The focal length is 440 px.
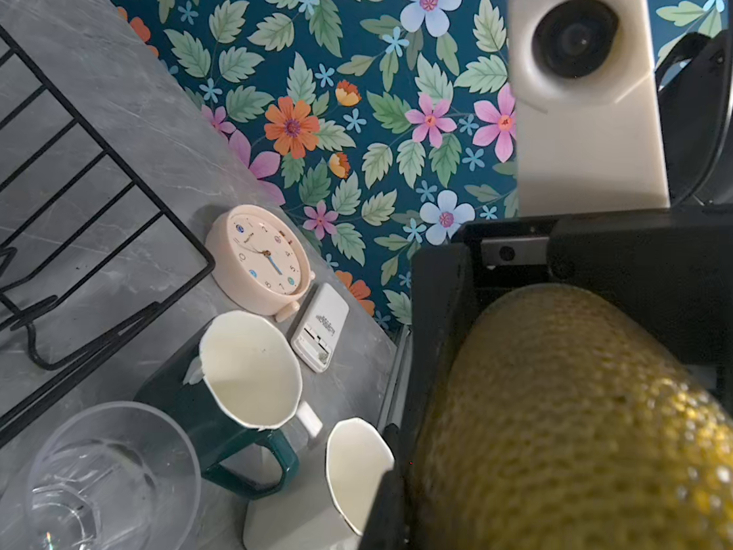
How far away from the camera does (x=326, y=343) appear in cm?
56.5

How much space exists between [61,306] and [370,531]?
1.220 feet

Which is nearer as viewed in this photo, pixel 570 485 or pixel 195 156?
pixel 570 485

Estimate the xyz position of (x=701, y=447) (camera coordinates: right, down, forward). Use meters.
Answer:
(0.047, 0.023, 0.058)

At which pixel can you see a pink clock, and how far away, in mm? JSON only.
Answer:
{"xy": [261, 261], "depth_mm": 530}

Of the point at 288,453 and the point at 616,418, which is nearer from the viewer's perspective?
the point at 616,418

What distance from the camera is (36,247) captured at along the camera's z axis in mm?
377

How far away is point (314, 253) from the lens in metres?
0.690

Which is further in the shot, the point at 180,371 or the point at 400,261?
the point at 400,261

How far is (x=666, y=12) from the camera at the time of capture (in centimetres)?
51.3

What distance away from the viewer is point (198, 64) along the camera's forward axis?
690 millimetres

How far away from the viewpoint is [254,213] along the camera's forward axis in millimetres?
561

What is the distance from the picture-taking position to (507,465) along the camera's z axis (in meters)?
0.066

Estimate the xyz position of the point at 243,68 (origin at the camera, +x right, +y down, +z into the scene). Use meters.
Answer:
(-0.182, -0.294, 0.677)

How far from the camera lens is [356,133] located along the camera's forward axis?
26.73 inches

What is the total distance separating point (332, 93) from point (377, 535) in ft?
2.162

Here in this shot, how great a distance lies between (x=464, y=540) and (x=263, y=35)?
71.0 cm

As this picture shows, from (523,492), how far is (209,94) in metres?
0.753
